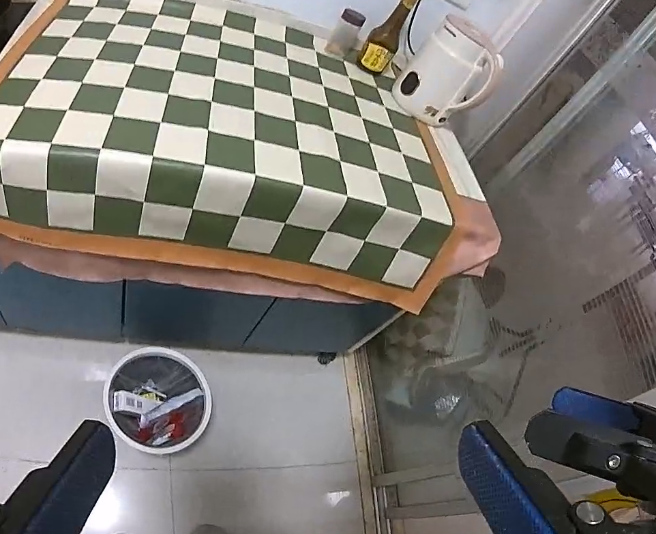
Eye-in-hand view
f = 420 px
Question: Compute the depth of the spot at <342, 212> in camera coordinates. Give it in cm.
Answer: 65.8 cm

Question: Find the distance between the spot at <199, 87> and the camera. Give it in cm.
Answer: 63.9 cm

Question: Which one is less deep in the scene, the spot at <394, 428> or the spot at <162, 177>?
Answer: The spot at <162, 177>

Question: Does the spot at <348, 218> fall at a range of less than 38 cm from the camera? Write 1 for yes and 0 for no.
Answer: 0

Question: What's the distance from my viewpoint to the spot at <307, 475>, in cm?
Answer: 116.4 cm

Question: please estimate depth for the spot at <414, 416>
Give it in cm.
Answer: 117.2 cm

